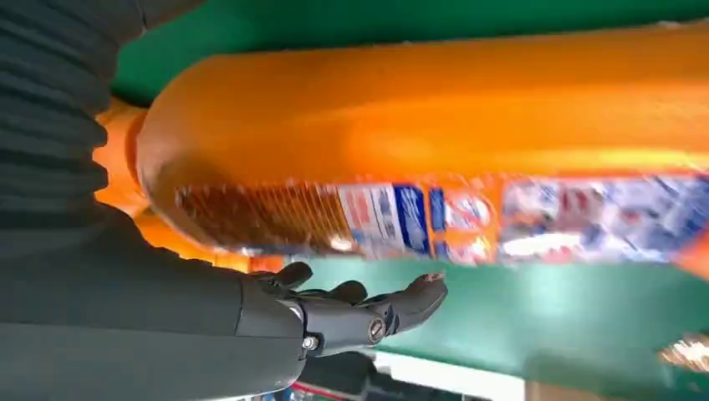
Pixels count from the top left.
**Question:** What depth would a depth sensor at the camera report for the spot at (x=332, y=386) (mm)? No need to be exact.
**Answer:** 986 mm

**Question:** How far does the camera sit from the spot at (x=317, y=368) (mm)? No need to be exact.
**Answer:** 998 mm

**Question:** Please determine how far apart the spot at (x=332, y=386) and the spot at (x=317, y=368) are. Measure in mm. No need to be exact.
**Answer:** 61 mm

